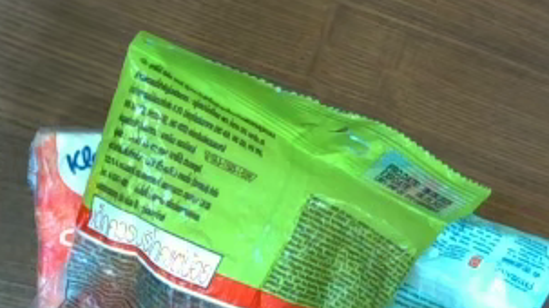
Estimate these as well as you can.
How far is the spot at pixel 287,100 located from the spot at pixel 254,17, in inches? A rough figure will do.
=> About 3 inches
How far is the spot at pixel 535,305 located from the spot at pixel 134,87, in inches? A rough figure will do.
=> About 8 inches
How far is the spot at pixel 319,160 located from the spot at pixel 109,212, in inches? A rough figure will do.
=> About 3 inches
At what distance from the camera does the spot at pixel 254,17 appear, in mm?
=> About 267 millimetres
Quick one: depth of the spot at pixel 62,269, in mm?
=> About 218 millimetres
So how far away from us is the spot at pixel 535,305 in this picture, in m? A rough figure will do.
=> About 0.26 metres
